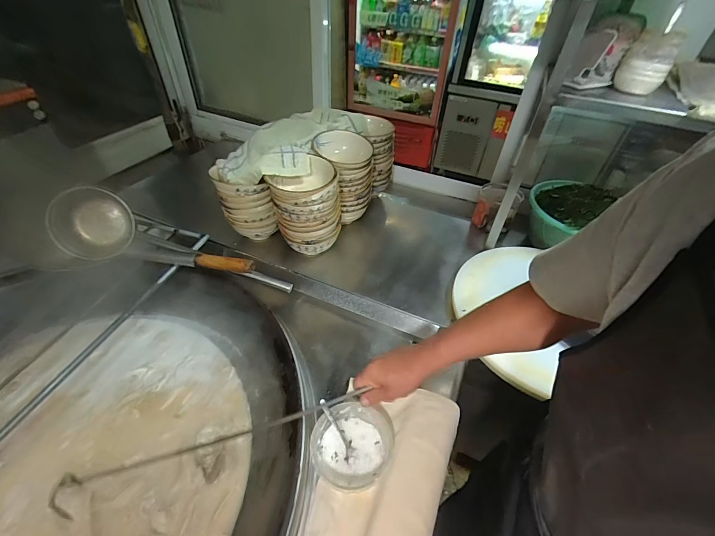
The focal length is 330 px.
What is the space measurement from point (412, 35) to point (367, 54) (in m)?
0.490

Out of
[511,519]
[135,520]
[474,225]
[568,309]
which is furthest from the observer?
[474,225]

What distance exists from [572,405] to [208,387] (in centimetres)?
74.9

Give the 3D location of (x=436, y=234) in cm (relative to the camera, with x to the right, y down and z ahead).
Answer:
(26.3, -11.1, 108.5)

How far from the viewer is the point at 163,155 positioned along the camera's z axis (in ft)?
4.390

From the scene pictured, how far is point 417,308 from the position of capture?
32.06 inches

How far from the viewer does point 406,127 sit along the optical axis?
103.42 inches

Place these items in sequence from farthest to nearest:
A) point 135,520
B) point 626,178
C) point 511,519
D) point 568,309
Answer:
1. point 626,178
2. point 135,520
3. point 511,519
4. point 568,309

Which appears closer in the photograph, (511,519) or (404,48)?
(511,519)

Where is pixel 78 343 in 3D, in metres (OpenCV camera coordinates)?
(-0.696, 0.189, 0.823)

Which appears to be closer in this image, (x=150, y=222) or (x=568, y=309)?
(x=568, y=309)

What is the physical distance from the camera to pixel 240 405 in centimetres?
75.5

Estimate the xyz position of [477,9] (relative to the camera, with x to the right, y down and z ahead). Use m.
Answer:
(0.626, -1.344, 1.709)

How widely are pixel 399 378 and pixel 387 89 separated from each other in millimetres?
2348

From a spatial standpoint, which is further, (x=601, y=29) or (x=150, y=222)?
(x=150, y=222)

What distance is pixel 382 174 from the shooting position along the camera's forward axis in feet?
3.463

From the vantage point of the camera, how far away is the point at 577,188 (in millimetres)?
962

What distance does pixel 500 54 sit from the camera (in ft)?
6.858

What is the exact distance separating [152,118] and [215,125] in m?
0.252

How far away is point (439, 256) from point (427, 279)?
0.415ft

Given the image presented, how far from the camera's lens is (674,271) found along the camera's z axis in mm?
230

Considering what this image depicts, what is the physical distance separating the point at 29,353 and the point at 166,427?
391mm

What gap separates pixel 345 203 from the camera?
94.4 centimetres
